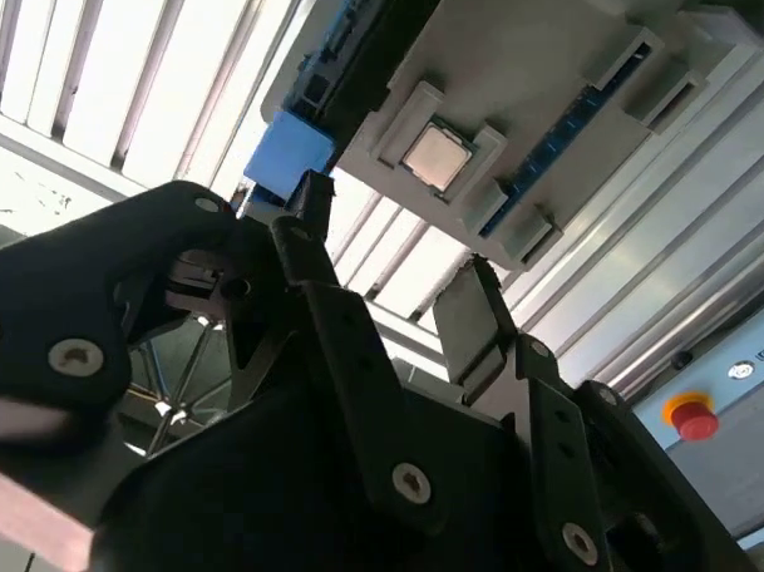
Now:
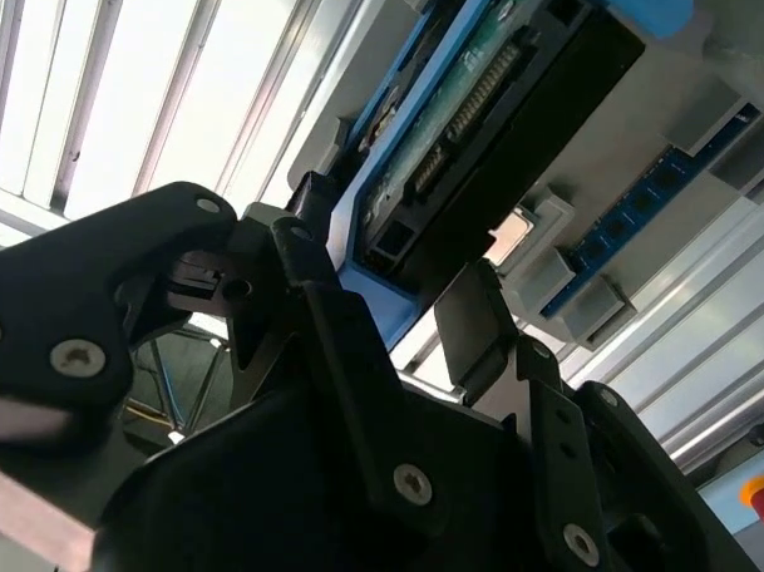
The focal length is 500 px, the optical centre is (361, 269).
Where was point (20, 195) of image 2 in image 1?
[24, 123]
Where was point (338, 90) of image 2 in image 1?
[304, 28]
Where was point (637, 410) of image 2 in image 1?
[576, 339]
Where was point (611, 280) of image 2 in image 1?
[545, 210]
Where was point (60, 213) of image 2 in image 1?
[60, 142]
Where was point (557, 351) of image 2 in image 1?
[502, 280]
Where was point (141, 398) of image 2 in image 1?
hidden
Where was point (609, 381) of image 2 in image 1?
[549, 310]
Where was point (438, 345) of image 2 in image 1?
[396, 273]
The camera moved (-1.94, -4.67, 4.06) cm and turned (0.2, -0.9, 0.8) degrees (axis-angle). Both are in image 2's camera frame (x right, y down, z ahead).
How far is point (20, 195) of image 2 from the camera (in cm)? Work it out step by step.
Same point in image 1: (24, 123)
Lens distortion: small
Without the rotation = (24, 123) rotated by (-0.2, 0.9, -0.8) degrees = (34, 131)
Parallax in y = 131 - 195 = -64 px
Pixels from centre = 131 - 269 = -138 px
Depth = (focal length · move down - pixels from centre · move ahead) / parallax = (500 · (-4.67) - (-138) · 4.06) / (-64) = (-2335 - (-560.28)) / (-64) = -1774.72 / (-64) = 27.7 cm
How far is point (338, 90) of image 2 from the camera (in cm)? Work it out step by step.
Same point in image 1: (304, 28)
Lens distortion: small
Without the rotation = (304, 28) rotated by (-0.2, 0.9, -0.8) degrees = (309, 31)
Parallax in y = 31 - 90 = -59 px
Pixels from centre = 31 - 269 = -238 px
Depth = (focal length · move down - pixels from centre · move ahead) / parallax = (500 · (-4.67) - (-238) · 4.06) / (-59) = (-2335 - (-966.28)) / (-59) = -1368.72 / (-59) = 23.2 cm
